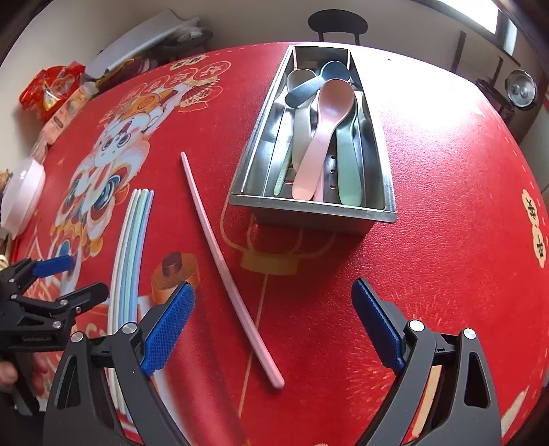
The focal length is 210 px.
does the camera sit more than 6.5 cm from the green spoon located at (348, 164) yes
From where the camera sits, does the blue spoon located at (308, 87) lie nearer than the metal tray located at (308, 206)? no
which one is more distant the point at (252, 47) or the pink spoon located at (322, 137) point at (252, 47)
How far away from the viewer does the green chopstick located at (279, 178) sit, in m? 0.165
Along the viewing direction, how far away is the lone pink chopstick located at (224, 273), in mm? 139
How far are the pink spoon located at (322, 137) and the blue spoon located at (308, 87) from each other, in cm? 6.9
